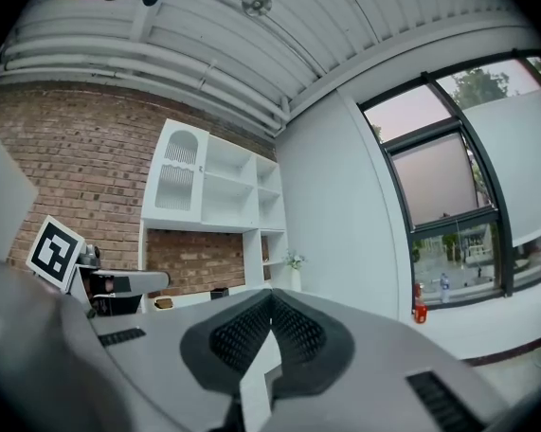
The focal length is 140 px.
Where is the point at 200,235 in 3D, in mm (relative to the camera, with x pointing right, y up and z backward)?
(-522, -144, -999)

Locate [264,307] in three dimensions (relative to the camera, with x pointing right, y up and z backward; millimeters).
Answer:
(-4, -66, -93)

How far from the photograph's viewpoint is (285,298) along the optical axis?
0.089 meters

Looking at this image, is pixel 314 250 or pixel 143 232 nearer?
pixel 143 232

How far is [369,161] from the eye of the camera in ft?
3.355

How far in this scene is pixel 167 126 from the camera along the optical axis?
0.677 metres

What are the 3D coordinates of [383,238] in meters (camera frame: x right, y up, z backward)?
(0.833, -0.162, -0.892)

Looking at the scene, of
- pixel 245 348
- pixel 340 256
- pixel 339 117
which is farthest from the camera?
pixel 339 117

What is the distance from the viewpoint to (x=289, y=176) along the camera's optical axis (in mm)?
1658

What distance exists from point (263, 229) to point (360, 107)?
6.063 ft

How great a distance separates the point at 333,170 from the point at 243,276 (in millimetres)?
1260

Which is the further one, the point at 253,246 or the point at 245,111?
the point at 245,111

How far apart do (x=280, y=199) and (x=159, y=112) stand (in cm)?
137.8

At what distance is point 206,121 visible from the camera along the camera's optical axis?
1.258 m

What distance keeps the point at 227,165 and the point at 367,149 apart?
1.241 meters

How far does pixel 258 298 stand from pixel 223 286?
1.102m

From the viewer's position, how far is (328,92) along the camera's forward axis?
1.332 meters

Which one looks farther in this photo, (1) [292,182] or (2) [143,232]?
(1) [292,182]

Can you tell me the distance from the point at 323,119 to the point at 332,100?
0.934 ft

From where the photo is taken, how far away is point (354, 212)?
3.531ft

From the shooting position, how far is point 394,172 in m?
1.058

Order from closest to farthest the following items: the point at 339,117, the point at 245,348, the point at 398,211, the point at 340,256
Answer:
the point at 245,348, the point at 398,211, the point at 340,256, the point at 339,117

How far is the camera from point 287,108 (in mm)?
1531
